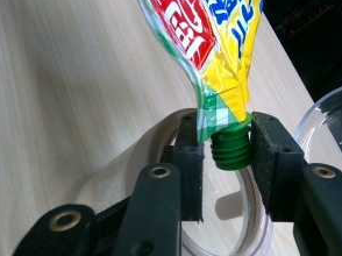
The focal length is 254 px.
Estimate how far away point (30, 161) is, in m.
0.155
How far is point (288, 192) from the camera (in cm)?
7.9
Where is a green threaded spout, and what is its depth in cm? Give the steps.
Pixel: (233, 148)
Edges: (212, 142), (250, 142)
Size in pixels = 250 - 212 = 38 px
Actual size ≈ 1.5 cm
Distance from the camera = focal length * actual size / size in pixels = 254 * 1.5 / 38 = 10.0 cm
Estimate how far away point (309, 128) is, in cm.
15.1
